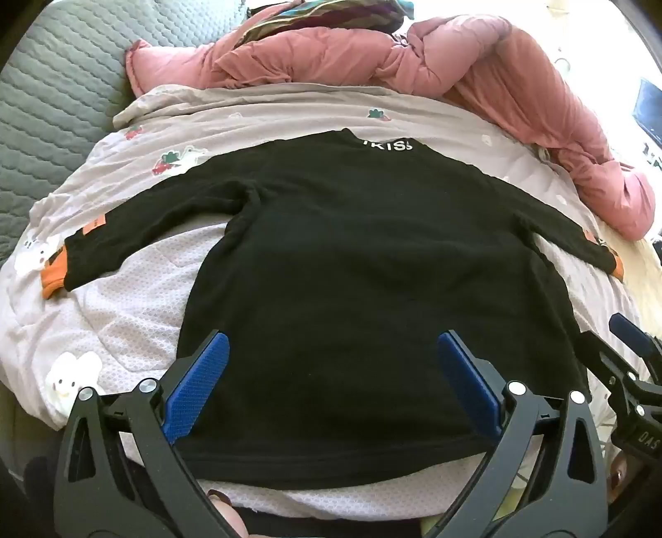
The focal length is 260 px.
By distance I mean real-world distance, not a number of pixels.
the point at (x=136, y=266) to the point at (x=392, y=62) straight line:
690 millimeters.
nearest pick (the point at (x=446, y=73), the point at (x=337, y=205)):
The point at (x=337, y=205).
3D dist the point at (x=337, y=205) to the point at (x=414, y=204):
99 millimeters.
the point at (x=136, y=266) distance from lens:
199 millimeters.
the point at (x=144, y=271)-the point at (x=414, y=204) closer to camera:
The point at (x=144, y=271).
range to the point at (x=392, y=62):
490 millimeters.
